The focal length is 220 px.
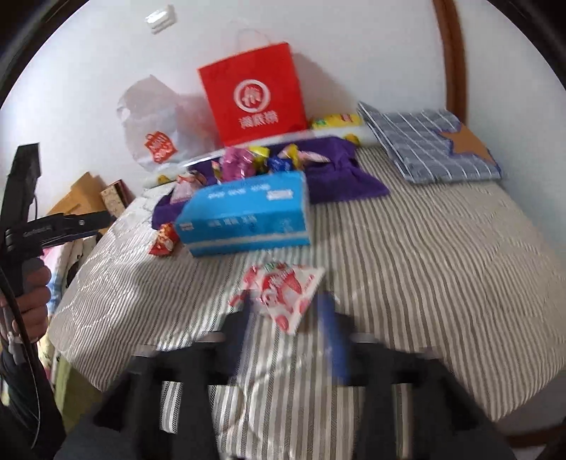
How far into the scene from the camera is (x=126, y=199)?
2.517 ft

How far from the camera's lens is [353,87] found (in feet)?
1.551

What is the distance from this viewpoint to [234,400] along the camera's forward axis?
0.134 metres

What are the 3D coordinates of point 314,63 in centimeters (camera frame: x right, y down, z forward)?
(7.1, -47.3, 43.4)

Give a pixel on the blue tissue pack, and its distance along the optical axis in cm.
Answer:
[243, 216], 21.9 cm

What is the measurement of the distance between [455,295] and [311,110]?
575 millimetres

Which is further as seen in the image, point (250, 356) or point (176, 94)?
point (176, 94)

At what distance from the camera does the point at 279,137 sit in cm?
45.6

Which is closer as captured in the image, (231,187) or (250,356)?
(250,356)

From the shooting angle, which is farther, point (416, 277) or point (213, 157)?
point (213, 157)

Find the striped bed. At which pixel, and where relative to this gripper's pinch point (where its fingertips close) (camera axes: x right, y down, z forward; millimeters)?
[442,255], offset (163, -21, 60)

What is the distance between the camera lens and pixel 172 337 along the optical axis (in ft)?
0.600

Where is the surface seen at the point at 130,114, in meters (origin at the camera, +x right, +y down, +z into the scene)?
(-0.397, -0.319, 0.371)

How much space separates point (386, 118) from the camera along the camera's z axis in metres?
0.419

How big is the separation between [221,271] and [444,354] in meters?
0.238

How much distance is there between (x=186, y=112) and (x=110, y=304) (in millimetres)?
494

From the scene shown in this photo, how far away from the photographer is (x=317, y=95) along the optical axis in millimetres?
502

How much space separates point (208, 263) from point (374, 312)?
19.2 centimetres

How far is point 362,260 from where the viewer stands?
0.211 meters

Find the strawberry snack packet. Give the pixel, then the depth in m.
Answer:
(283,293), 0.182 m
